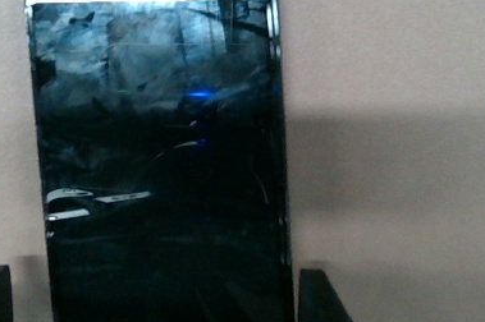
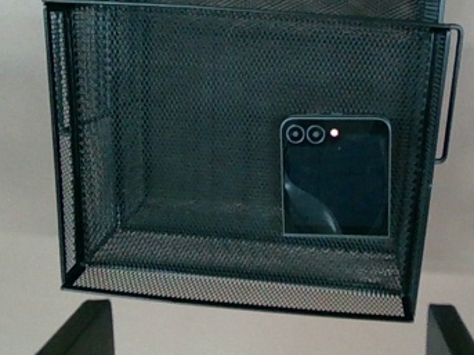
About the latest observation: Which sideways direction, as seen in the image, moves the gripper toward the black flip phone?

Right

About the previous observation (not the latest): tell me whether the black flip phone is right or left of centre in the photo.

Left

